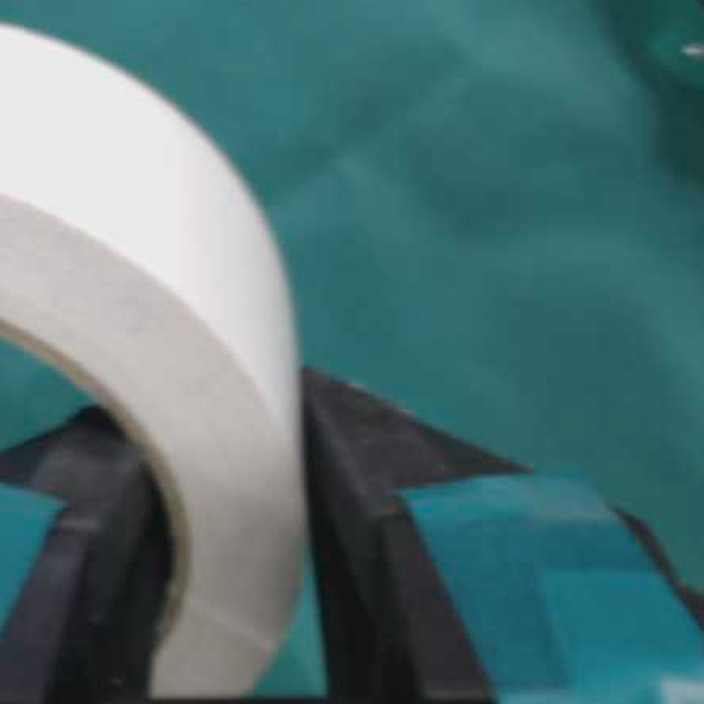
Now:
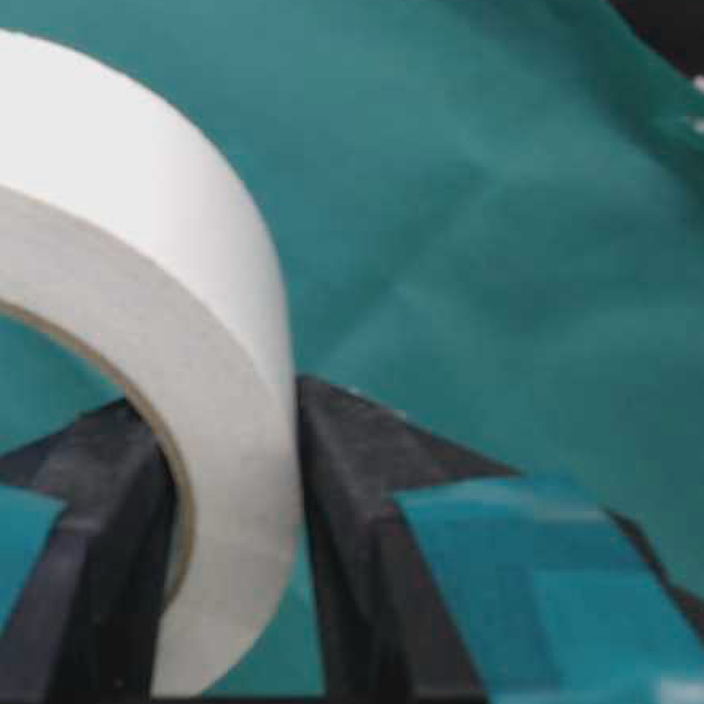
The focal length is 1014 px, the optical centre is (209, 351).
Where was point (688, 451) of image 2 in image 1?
[603, 391]
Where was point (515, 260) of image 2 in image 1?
[473, 160]
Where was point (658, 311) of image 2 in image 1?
[606, 243]
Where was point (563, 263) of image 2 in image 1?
[521, 174]
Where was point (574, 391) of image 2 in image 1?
[503, 309]
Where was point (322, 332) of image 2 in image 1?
[253, 196]
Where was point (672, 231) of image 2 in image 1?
[639, 164]
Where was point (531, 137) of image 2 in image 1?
[518, 32]
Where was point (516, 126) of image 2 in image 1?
[505, 17]
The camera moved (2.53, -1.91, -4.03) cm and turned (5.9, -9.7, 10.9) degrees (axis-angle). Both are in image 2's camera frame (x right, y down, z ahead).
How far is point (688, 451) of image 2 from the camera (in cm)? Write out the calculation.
In image 1: (603, 391)
Lens distortion: small
With the camera's turn undone = (603, 391) rotated by (-5.9, 9.7, -10.9) degrees = (830, 404)
Parallax in x = 830 - 688 = 142 px
Pixels from centre = 830 - 209 = 621 px
Depth = (focal length × move right - pixels from centre × move ahead) / parallax = (1014 × 2.53 - 621 × (-4.03)) / 142 = (2565.42 - (-2502.63)) / 142 = 5068.05 / 142 = 35.7 cm
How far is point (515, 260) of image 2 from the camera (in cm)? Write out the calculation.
In image 1: (473, 160)
Lens distortion: small
With the camera's turn undone = (473, 160) rotated by (-5.9, 9.7, -10.9) degrees = (626, 193)
Parallax in x = 626 - 515 = 111 px
Pixels from centre = 626 - 209 = 417 px
Depth = (focal length × move right - pixels from centre × move ahead) / parallax = (1014 × 2.53 - 417 × (-4.03)) / 111 = (2565.42 - (-1680.51)) / 111 = 4245.93 / 111 = 38.3 cm
